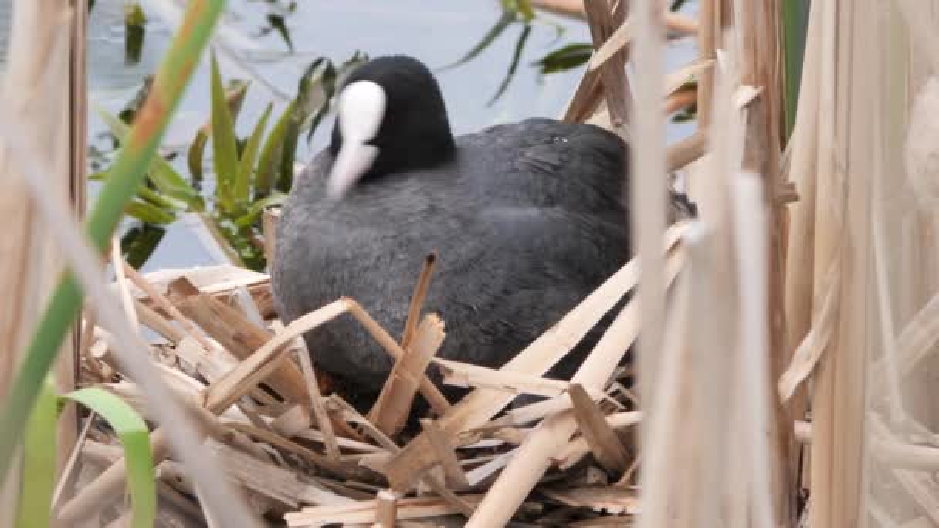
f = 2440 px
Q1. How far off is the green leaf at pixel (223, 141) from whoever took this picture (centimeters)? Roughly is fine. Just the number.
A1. 193

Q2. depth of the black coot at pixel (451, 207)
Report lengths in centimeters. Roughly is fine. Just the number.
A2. 150

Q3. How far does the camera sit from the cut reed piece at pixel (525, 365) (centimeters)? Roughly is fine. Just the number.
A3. 136

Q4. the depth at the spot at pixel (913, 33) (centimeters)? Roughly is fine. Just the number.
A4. 113

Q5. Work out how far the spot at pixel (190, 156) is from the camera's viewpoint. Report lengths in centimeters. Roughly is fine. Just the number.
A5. 198

